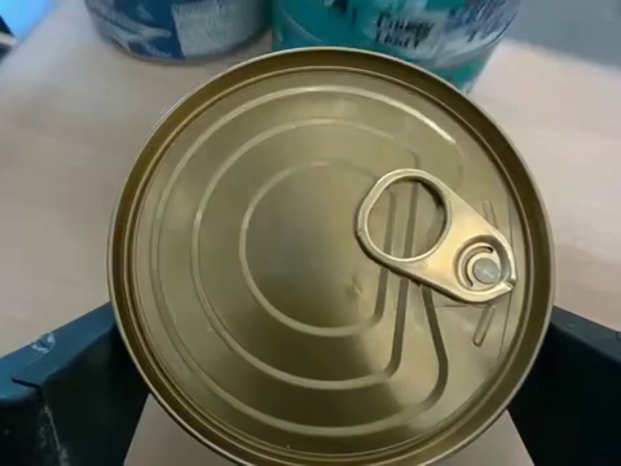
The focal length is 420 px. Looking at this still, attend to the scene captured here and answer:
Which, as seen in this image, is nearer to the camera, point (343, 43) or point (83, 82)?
point (343, 43)

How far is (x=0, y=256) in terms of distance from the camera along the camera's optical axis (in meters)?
0.129

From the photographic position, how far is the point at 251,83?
3.39 inches

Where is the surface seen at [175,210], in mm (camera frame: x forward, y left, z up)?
(79, 26, 4)

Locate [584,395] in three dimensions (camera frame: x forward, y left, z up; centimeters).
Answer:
(7.3, -4.6, -2.7)

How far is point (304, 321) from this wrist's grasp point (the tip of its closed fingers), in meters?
0.034

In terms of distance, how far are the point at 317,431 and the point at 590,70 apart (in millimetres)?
180

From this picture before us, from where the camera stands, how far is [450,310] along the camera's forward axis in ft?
0.256

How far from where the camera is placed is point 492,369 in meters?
0.076

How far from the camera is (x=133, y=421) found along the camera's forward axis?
0.085 metres

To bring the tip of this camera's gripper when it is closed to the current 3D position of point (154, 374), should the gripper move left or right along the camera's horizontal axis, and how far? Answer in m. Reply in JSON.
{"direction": "left", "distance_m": 0.032}

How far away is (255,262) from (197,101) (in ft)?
0.115

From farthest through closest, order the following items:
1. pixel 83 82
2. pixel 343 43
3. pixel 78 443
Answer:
pixel 83 82 → pixel 343 43 → pixel 78 443

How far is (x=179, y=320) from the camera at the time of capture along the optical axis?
0.244 ft

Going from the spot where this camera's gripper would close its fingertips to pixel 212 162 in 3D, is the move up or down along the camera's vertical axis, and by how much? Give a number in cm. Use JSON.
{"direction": "up", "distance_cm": 3.2}

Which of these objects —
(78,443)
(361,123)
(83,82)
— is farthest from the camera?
(83,82)

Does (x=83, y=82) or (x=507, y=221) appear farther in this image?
(x=83, y=82)

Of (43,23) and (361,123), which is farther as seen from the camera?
(43,23)

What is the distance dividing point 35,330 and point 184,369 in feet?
0.250

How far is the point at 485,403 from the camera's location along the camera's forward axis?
0.075 meters

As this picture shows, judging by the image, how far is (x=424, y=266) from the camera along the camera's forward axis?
3.10 inches

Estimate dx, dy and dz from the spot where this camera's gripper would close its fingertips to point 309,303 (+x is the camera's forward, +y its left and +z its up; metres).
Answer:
(-0.033, 0.005, 0.005)

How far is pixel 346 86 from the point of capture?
0.088 meters

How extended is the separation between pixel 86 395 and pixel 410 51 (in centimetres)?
11.4

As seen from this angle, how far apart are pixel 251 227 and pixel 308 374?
2.9 centimetres

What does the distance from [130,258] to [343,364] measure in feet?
0.142

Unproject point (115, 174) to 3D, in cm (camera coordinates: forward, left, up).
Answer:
(14.3, 6.8, 2.1)
